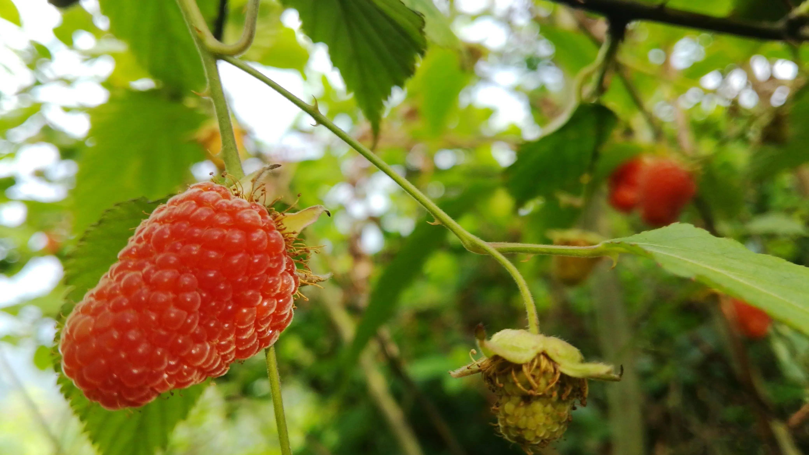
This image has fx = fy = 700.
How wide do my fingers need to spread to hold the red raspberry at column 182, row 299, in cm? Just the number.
1.4
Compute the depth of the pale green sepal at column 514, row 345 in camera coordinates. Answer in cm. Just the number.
6.8
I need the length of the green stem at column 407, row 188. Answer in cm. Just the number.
3.7
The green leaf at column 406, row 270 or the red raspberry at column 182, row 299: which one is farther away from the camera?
green leaf
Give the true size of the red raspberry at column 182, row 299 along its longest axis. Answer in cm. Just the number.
2.3
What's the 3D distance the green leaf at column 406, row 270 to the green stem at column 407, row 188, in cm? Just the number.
5.1
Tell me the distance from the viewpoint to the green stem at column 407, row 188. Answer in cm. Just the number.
6.2
